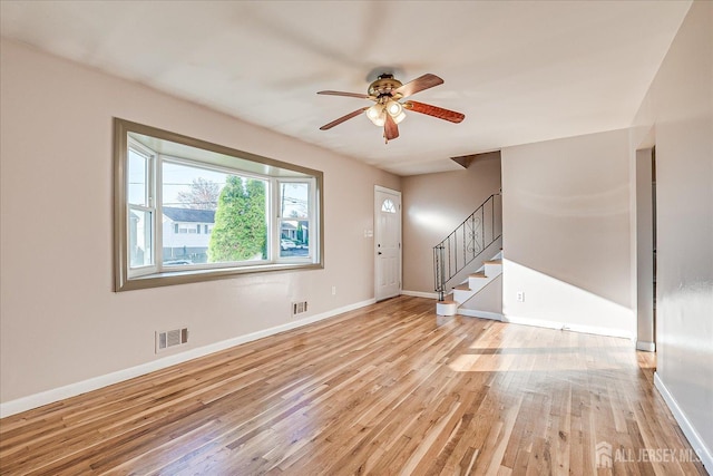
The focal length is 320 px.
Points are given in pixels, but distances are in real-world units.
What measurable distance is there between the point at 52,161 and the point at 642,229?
539 centimetres

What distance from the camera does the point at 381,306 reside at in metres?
5.68

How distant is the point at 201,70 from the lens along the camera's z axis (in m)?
2.59

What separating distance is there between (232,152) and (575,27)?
3.19 m

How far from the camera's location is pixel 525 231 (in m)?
4.51

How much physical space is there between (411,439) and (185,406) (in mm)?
1603

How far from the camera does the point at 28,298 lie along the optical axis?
226 centimetres

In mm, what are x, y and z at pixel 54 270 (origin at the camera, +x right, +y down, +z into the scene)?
(-2225, 238, 2373)

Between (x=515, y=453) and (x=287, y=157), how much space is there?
12.4 feet

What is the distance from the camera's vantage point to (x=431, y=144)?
14.8 feet

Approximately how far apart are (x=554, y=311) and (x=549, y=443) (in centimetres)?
286

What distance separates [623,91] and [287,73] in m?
2.99

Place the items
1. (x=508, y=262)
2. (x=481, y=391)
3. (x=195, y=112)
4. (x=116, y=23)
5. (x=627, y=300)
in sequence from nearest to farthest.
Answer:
(x=116, y=23) → (x=481, y=391) → (x=195, y=112) → (x=627, y=300) → (x=508, y=262)

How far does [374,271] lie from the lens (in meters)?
5.92

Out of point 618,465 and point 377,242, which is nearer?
point 618,465

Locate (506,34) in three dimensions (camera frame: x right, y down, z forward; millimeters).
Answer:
(974, -1325, 2098)

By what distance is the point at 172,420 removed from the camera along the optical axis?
2127mm

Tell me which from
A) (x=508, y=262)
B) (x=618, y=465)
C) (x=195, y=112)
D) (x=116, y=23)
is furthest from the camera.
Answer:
(x=508, y=262)

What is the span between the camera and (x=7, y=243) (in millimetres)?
2184

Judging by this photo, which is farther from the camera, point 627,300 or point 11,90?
point 627,300

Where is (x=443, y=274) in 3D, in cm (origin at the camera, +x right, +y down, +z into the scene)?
(167, 70, 617)

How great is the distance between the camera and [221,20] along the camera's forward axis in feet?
6.54

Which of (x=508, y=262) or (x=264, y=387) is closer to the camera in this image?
(x=264, y=387)
